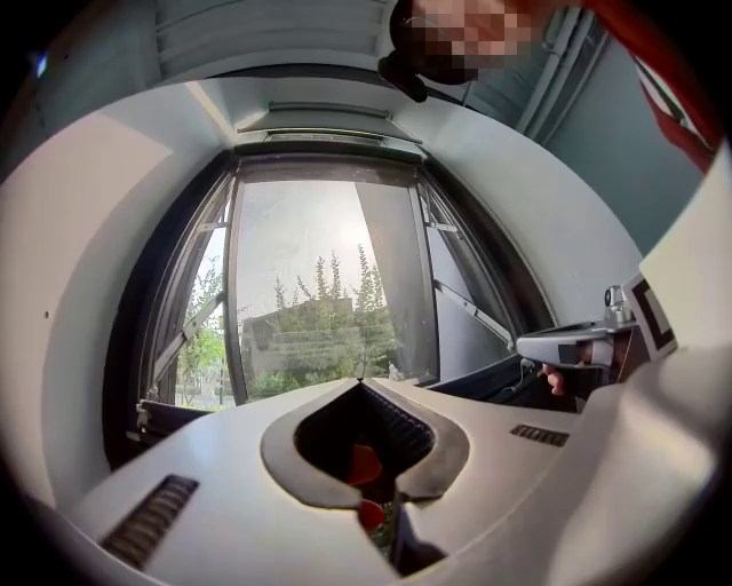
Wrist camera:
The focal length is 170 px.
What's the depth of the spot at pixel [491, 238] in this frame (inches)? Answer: Somewhere near 14.2 inches.
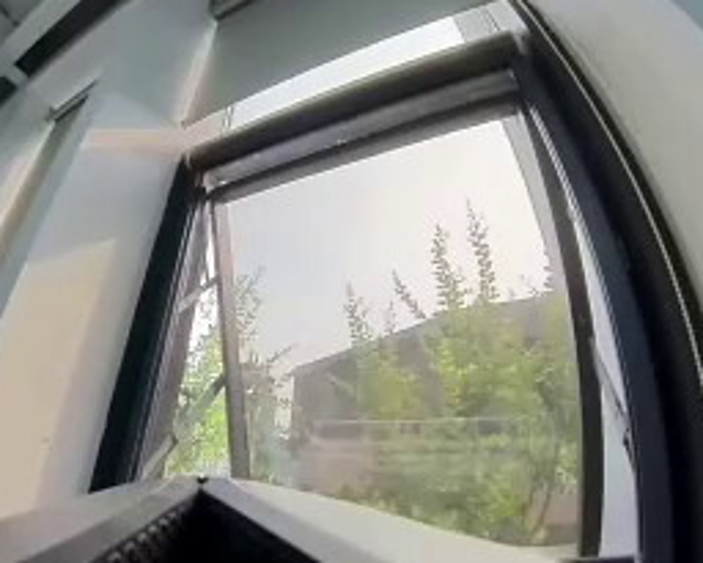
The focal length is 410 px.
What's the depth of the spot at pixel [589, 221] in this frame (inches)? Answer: Somewhere near 20.1 inches.
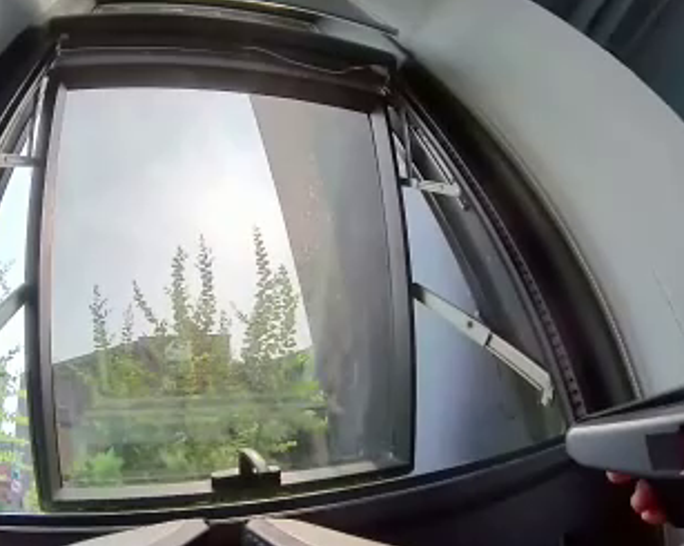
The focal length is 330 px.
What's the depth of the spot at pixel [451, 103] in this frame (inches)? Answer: Somewhere near 25.3 inches.
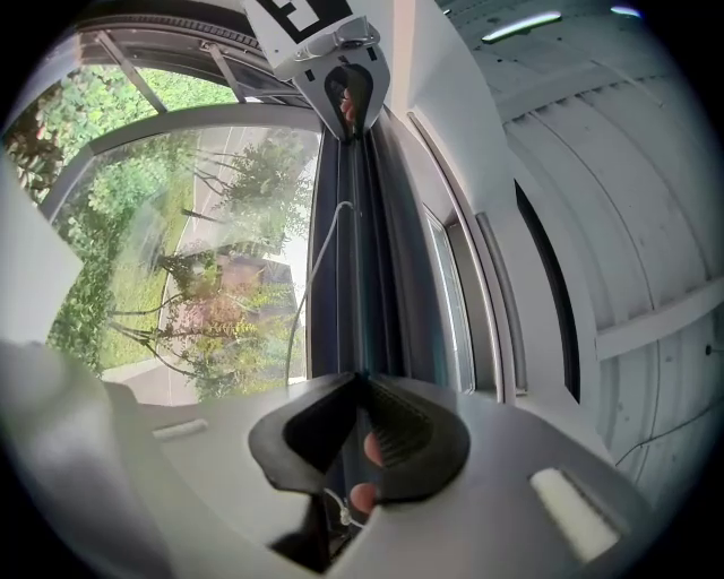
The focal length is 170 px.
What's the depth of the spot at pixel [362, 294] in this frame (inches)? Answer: Somewhere near 4.7 inches.
